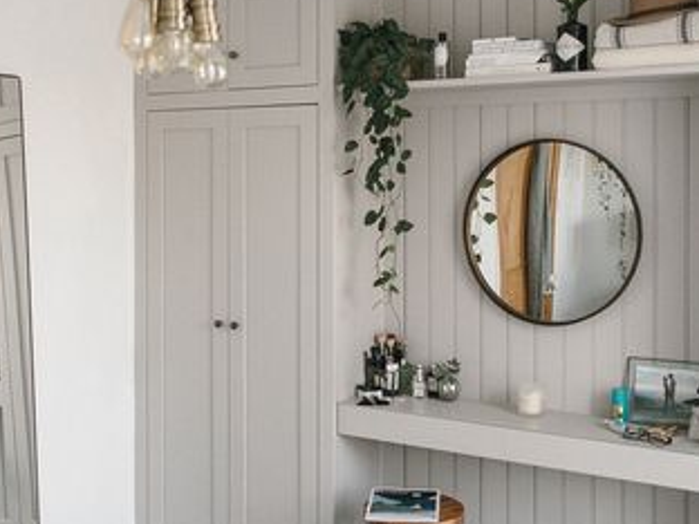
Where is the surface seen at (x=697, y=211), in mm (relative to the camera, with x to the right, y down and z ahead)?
(1129, -165, 3629)

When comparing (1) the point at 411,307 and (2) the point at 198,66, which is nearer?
(2) the point at 198,66

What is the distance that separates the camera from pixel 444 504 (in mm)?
3753

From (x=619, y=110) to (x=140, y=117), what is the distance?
188cm

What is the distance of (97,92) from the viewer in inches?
169

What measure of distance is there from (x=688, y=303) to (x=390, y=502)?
1.18 m

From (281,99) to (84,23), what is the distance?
33.0 inches

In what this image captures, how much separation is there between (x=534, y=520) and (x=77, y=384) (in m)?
1.76

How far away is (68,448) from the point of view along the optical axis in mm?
4213

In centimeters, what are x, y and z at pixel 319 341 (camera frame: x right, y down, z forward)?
(-11, 29, 404)

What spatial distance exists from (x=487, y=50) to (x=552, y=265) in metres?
0.77

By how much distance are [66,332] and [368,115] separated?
139 cm

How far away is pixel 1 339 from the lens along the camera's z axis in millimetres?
3817

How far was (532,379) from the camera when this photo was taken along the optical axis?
13.0 feet

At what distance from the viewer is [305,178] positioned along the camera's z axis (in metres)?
4.03

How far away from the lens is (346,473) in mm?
4108

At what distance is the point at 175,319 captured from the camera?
4.38 meters

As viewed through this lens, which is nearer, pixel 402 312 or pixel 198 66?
pixel 198 66

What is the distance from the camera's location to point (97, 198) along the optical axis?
4314mm

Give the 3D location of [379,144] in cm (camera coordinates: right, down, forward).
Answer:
(11, -42, 400)
